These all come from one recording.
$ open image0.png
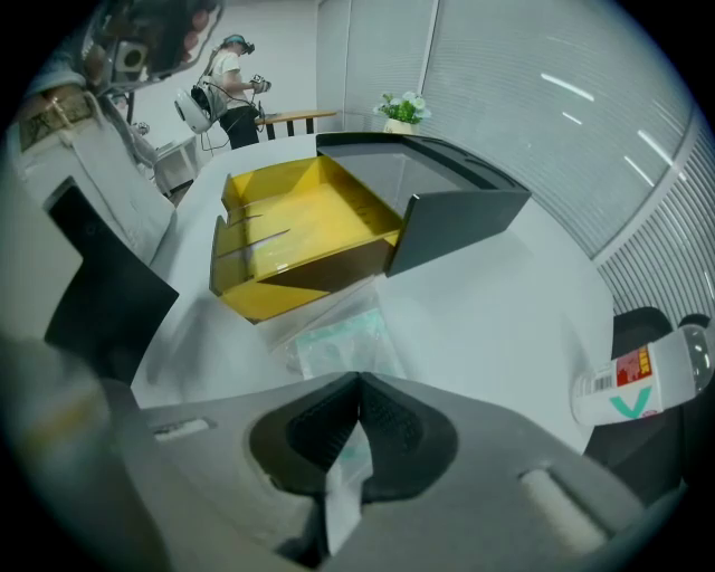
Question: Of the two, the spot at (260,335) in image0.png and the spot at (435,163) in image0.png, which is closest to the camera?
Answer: The spot at (260,335) in image0.png

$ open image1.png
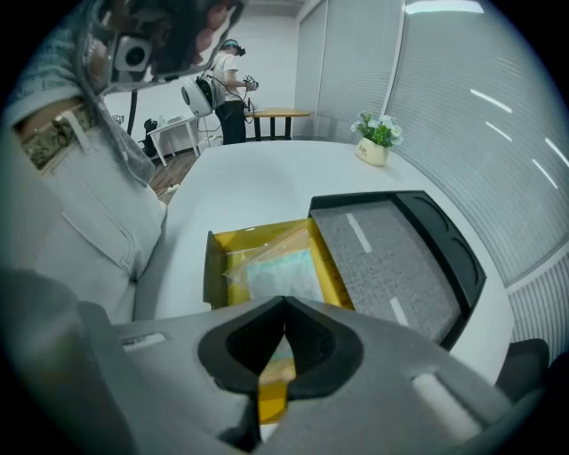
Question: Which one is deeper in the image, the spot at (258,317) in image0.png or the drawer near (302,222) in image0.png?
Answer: The drawer near (302,222) in image0.png

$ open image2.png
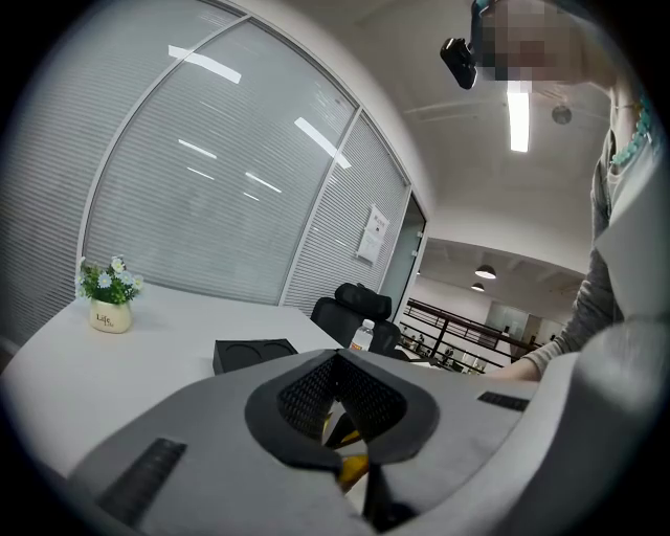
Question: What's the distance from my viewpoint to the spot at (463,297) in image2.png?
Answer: 439 cm

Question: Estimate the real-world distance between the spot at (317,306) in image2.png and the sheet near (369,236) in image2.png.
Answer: 80 cm

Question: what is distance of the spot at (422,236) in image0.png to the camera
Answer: 13 cm

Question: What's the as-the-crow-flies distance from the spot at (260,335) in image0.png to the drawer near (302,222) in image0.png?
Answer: 13 cm

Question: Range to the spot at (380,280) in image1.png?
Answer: 11 cm

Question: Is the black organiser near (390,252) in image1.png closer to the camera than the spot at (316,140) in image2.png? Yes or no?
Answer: Yes

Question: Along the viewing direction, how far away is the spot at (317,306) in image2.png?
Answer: 98 cm

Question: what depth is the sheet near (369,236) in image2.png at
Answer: 141 cm

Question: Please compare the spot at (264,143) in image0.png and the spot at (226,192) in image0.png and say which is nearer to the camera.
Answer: The spot at (226,192) in image0.png

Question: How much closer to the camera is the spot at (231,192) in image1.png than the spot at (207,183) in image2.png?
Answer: 29 cm

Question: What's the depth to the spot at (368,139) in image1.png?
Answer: 39 cm

